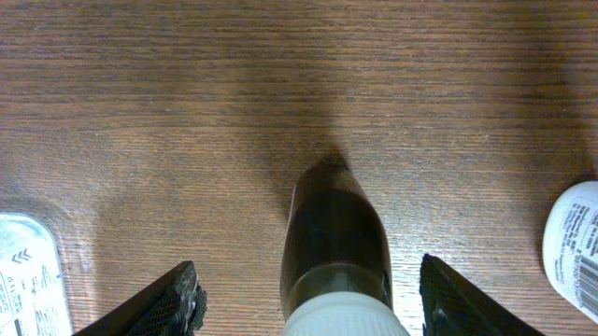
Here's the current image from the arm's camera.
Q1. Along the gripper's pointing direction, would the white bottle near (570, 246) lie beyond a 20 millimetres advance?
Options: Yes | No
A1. Yes

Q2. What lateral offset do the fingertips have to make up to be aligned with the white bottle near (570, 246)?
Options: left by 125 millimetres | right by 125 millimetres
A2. right by 125 millimetres

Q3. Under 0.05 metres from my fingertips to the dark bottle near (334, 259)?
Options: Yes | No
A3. Yes

